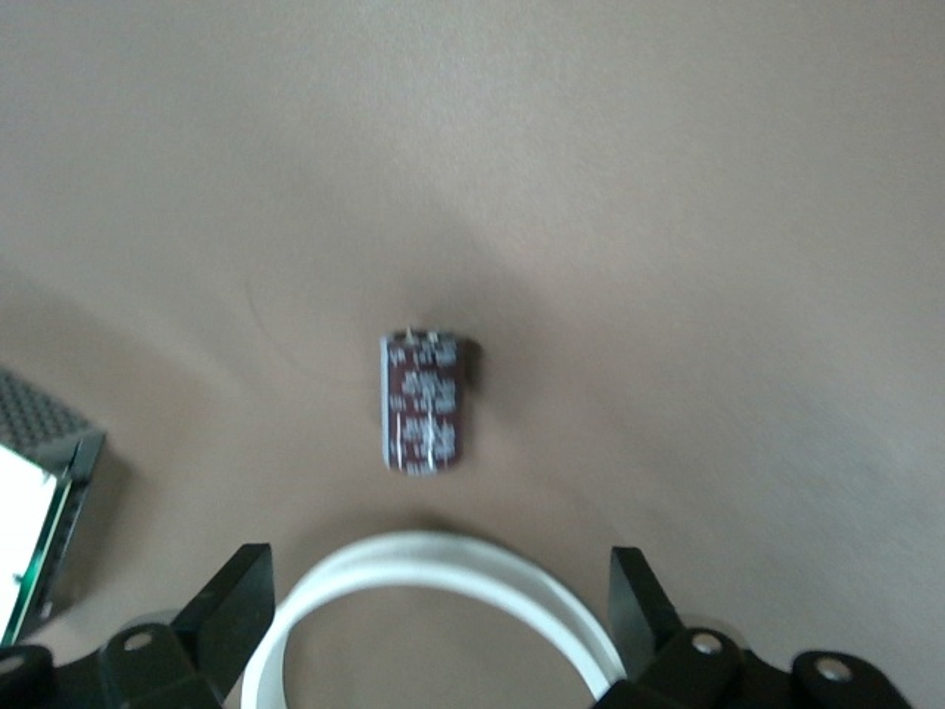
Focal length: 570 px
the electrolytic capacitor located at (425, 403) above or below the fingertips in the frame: Above.
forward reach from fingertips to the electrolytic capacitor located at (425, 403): 33 millimetres.
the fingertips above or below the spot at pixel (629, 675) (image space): Above.
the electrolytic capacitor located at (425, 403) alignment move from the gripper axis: 7 millimetres to the left, 45 millimetres up.
